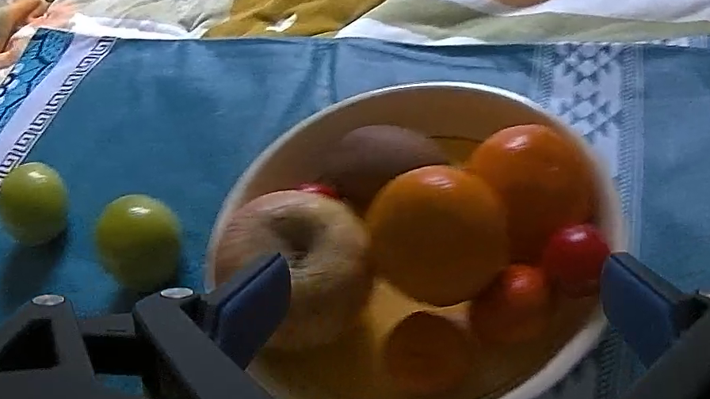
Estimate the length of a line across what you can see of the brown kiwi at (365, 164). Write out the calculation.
Physical span ≈ 5.8 cm
Edge pixels: (327, 185), (423, 134)
Span in the image = √((423 − 327)² + (185 − 134)²) = 109 px
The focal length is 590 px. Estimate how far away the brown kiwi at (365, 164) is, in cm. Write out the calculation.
Depth = focal length × physical span ÷ span in the image = 590 × 5.8 ÷ 109 = 31.4 cm
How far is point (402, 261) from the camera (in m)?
0.236
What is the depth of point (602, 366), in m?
0.243
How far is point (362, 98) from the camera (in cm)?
34.4
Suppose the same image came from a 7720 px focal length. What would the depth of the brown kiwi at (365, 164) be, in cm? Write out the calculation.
Depth = focal length × physical span ÷ span in the image = 7720 × 5.8 ÷ 109 = 410.8 cm
